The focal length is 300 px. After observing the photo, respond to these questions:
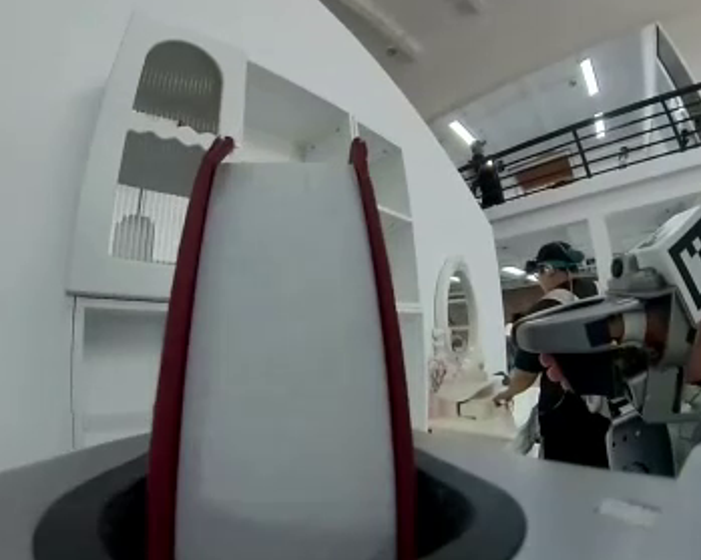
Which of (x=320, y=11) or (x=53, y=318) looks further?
(x=320, y=11)

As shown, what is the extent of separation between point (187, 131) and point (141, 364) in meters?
0.526

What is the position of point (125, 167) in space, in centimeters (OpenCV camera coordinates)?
(-36.9, -19.7, 40.2)

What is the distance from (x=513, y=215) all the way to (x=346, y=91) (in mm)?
3458

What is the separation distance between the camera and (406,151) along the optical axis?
5.597ft

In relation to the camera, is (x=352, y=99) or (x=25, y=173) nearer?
(x=25, y=173)

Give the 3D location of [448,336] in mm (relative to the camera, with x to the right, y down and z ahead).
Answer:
(530, 295, 1627)

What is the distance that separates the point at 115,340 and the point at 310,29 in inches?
63.29

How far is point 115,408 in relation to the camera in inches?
19.92

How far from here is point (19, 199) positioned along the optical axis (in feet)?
1.258

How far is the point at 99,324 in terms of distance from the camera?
1.676 feet

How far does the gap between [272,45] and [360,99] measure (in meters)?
0.548

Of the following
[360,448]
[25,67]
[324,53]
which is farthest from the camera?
[324,53]

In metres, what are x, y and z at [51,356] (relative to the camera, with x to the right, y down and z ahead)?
(-0.575, 0.154, 0.401)

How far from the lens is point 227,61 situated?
58.2cm

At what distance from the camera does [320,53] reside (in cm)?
126.6

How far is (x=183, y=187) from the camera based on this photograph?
1.573 ft

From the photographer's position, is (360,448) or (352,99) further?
(352,99)

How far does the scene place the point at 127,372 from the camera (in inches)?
21.31

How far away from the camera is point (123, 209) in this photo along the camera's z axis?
39.5cm

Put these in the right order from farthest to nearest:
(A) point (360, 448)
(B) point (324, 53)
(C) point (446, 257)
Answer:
(C) point (446, 257) > (B) point (324, 53) > (A) point (360, 448)

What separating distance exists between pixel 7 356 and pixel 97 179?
0.411m

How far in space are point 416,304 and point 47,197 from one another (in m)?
1.063
